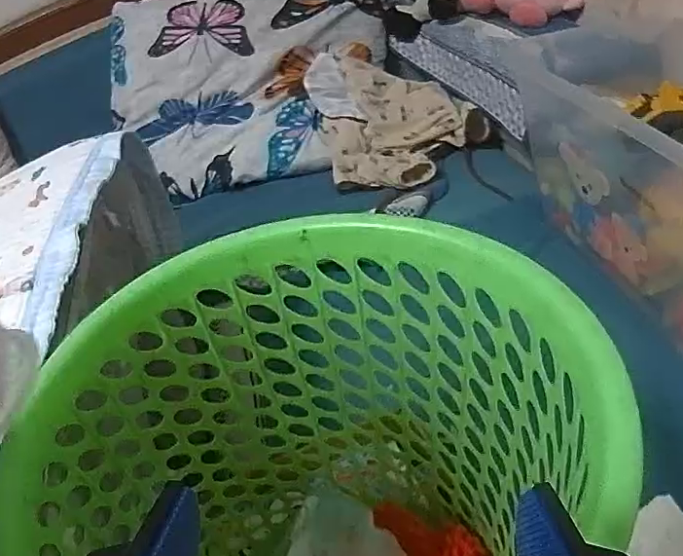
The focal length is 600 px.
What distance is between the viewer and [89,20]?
1.412 meters

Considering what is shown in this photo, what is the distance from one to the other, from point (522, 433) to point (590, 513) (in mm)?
120

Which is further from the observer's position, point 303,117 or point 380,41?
point 380,41

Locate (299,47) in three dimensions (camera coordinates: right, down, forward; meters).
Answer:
(-0.088, -0.474, 1.167)

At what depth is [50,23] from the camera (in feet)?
4.555

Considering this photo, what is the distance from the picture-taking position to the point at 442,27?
1.119 metres

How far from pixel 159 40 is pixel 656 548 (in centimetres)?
120.9

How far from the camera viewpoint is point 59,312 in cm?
34.2

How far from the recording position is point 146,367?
12.45 inches

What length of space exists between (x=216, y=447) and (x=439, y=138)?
773mm

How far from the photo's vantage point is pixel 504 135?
100.4cm

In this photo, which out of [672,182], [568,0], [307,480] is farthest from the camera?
[568,0]

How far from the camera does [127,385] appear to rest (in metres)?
0.306

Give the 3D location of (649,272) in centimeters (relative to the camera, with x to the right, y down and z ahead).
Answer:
(32.7, -1.2, 58.1)

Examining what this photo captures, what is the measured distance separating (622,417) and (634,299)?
1.629 feet

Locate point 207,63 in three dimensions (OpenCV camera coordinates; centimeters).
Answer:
(-27.2, -44.1, 115.5)

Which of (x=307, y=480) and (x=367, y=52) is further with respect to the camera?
(x=367, y=52)

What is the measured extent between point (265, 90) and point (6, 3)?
4.016 ft

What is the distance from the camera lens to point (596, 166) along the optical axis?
24.23 inches

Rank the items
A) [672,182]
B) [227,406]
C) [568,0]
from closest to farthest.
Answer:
[227,406], [672,182], [568,0]

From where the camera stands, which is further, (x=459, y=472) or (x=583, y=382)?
(x=459, y=472)

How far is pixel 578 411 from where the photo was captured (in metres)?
0.225

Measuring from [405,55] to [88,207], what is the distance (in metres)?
0.915
